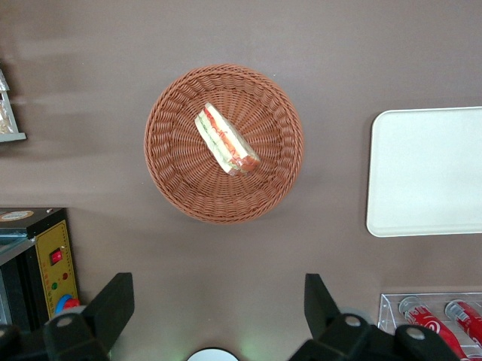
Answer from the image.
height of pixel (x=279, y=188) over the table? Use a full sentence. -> Pixel (x=279, y=188) is 1.9 in above the table.
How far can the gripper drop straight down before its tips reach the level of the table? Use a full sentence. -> The fingertips are 17.4 in off the table.
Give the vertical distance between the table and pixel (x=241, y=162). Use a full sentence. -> Measured up from the table, pixel (x=241, y=162) is at 5.1 in.
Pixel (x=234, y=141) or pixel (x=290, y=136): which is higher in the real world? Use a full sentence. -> Of pixel (x=234, y=141) and pixel (x=290, y=136), pixel (x=234, y=141) is higher.
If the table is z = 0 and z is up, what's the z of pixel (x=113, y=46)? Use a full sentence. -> Measured up from the table, pixel (x=113, y=46) is at 0.0 in.
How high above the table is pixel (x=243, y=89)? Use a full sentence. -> Relative to the table, the height of pixel (x=243, y=89) is 0.8 in.
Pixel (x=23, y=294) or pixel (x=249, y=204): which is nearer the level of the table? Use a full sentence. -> The one that's lower is pixel (x=249, y=204).
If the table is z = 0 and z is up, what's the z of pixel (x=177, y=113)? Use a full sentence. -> Measured up from the table, pixel (x=177, y=113) is at 0.6 in.
